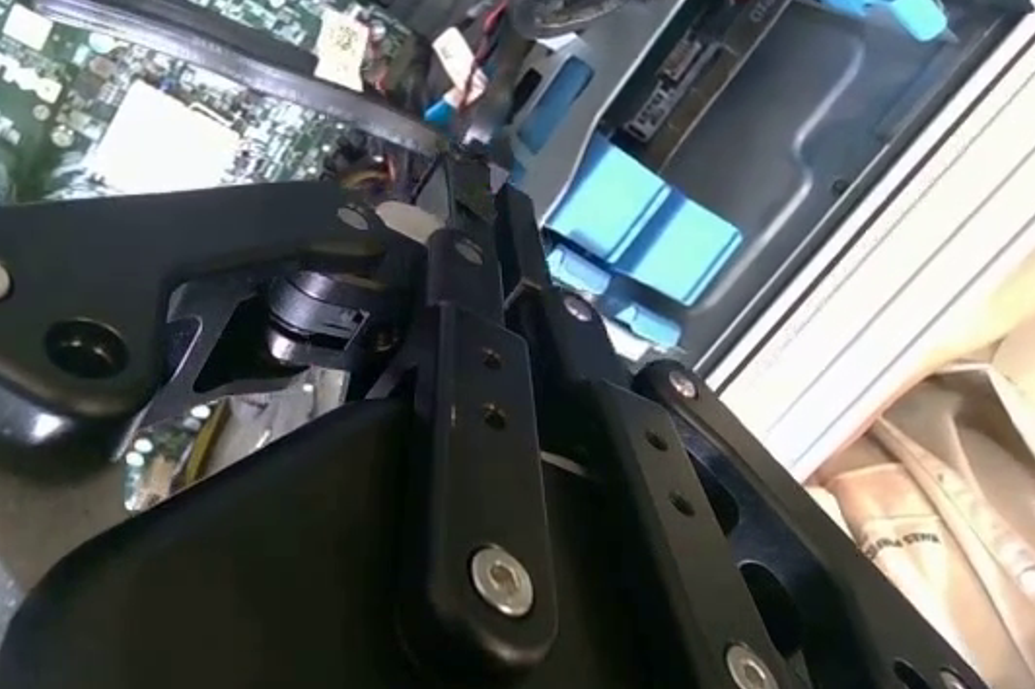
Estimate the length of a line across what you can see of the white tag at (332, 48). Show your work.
Real size ≈ 1.9 cm
Endpoints: (315, 47), (364, 52)
Size in pixels = √((364 − 315)² + (52 − 47)²) = 49 px
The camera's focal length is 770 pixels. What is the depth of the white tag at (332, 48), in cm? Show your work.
Depth = focal length × real size ÷ size in pixels = 770 × 1.9 ÷ 49 = 29.9 cm
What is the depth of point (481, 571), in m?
0.063
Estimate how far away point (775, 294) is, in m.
0.211
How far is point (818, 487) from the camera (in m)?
0.634
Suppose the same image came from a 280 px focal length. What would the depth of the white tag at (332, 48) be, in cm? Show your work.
Depth = focal length × real size ÷ size in pixels = 280 × 1.9 ÷ 49 = 10.9 cm
